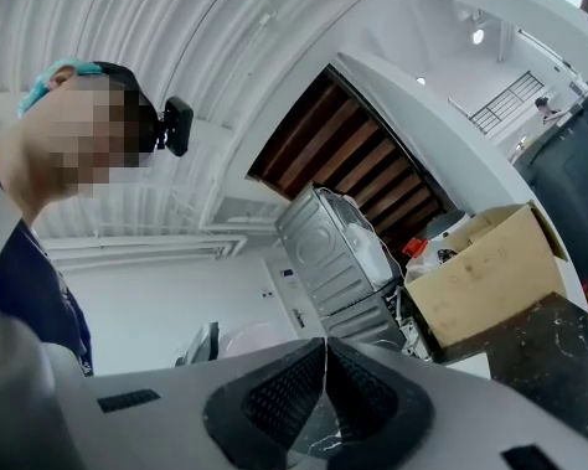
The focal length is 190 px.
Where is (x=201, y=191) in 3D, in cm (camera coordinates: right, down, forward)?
(-103.4, -47.9, 201.6)

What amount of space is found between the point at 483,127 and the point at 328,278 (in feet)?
23.37

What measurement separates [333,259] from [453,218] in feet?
3.27

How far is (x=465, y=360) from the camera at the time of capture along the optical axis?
340 millimetres

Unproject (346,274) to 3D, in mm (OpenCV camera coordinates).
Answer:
(312, 239, 1070)

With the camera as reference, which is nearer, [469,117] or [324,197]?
[324,197]

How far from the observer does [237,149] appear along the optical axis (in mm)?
1536

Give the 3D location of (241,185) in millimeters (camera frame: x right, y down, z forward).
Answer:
(-551, -510, 1916)

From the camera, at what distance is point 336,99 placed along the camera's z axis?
1.45 m

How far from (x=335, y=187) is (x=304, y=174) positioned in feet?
1.32

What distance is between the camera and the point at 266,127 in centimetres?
145.6

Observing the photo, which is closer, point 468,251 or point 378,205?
point 468,251

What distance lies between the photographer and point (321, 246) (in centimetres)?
119.8

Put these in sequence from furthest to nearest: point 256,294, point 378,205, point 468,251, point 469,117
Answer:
point 469,117
point 256,294
point 378,205
point 468,251

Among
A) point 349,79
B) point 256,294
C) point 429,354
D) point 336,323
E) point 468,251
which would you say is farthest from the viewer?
point 256,294

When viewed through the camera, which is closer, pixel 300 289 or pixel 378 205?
pixel 378 205

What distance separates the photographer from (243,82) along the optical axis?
126.1 cm

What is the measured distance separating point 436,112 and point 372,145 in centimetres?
111.3

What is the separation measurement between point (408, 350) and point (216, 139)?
1899 millimetres

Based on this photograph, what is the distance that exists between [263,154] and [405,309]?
1.86 meters

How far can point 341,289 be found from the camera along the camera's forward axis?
1093 mm

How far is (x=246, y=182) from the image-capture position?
6.280 ft

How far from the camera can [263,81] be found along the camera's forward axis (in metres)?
1.22
